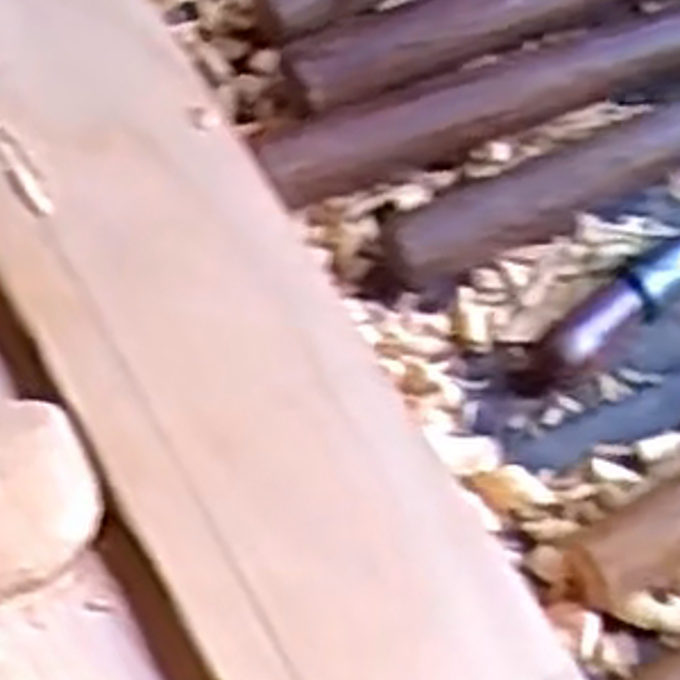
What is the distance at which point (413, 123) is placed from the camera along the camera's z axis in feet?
1.19

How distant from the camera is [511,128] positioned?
36.7 cm

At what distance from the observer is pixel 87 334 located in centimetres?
28.2

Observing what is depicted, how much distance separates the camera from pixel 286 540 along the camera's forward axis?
26.2 cm

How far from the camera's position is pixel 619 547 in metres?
0.31

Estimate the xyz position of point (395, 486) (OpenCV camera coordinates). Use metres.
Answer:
(0.009, 0.024, 0.268)

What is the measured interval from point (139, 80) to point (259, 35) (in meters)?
0.08

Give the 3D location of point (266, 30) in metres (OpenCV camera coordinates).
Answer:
(-0.017, -0.073, 0.383)

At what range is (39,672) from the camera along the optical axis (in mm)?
261

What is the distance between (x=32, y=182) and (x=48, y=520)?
0.07 metres

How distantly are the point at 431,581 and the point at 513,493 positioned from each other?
72mm

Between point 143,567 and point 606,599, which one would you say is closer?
point 143,567

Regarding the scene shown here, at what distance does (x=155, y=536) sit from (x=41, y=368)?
0.122ft

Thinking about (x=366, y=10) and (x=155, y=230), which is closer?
(x=155, y=230)

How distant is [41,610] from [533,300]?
13.9cm

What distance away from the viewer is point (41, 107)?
0.30 metres

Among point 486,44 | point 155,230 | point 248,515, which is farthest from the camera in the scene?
point 486,44

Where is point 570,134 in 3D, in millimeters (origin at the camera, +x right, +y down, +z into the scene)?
(52, -46, 370)

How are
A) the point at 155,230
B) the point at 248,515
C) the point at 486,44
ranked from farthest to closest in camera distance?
the point at 486,44 → the point at 155,230 → the point at 248,515

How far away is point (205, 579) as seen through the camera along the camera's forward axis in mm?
261

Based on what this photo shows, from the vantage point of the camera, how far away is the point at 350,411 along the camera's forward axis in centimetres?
27.6
